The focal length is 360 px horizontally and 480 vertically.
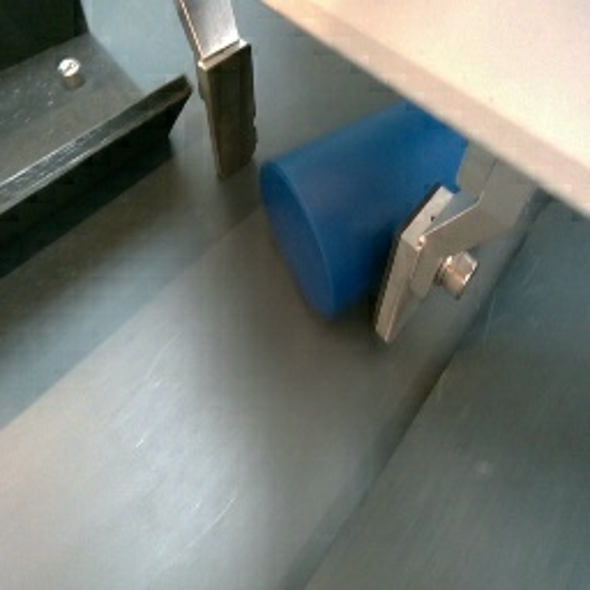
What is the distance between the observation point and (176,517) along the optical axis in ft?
0.363

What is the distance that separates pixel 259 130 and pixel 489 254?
0.390 feet

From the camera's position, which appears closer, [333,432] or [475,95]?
[475,95]

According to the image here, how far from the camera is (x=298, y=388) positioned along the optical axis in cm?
13.0

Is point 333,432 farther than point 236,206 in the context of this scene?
No

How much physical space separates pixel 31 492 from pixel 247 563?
0.069 meters

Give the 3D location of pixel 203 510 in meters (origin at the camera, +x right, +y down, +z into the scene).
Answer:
(-0.026, 0.051, 0.112)

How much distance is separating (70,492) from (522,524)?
0.126 m

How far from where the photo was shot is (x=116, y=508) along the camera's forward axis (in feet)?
0.362

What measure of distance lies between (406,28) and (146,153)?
0.445 ft

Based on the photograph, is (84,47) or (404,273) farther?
(84,47)

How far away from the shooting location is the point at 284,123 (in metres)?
0.187

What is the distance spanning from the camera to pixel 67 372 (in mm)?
126

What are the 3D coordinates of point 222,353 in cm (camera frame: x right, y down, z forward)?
(-2.4, 1.6, 13.3)

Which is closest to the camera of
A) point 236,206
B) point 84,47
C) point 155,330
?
point 155,330

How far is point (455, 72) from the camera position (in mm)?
64

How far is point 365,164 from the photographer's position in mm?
127

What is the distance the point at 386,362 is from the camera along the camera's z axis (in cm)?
13.7

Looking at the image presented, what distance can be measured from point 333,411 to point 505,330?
0.064 meters

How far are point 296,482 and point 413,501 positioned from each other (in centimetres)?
3.7

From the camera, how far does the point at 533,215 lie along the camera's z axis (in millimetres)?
173

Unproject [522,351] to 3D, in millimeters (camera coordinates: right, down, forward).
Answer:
(75, 14, 115)

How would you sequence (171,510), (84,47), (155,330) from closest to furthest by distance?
(171,510), (155,330), (84,47)
